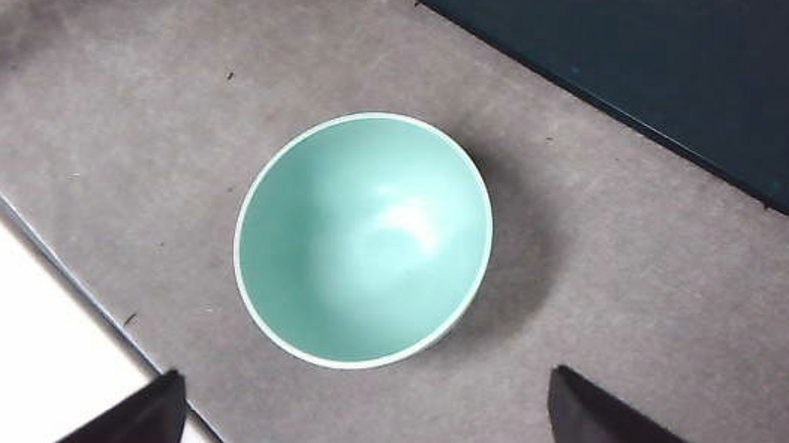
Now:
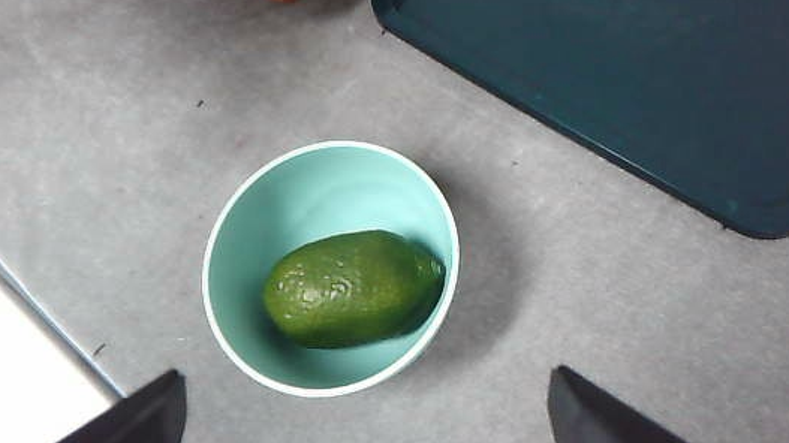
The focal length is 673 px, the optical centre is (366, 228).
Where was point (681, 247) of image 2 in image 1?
[721, 227]
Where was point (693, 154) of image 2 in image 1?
[736, 131]
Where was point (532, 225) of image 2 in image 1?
[566, 202]
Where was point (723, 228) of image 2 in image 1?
[765, 207]
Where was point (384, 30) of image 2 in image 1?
[417, 2]
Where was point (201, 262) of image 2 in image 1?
[231, 234]
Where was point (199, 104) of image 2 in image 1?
[230, 76]
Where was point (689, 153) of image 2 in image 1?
[731, 130]
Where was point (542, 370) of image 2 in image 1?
[572, 349]
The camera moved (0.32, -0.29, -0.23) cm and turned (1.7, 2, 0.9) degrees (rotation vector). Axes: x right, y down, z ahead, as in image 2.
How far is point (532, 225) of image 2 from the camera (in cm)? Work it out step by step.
Same point in image 1: (566, 202)
Lens distortion: small
Without the rotation = (566, 202) rotated by (-1.7, -2, -0.9) degrees = (540, 219)
Shift in x = 540 − 532 = 8 px, too small to triangulate
Depth by eye ≈ 34.2 cm
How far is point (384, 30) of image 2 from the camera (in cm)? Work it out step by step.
Same point in image 1: (417, 2)
Lens distortion: small
Without the rotation = (417, 2) rotated by (-1.7, -2, -0.9) degrees = (390, 24)
Shift in x = 390 − 384 = 6 px, too small to triangulate
Depth by eye ≈ 40.6 cm
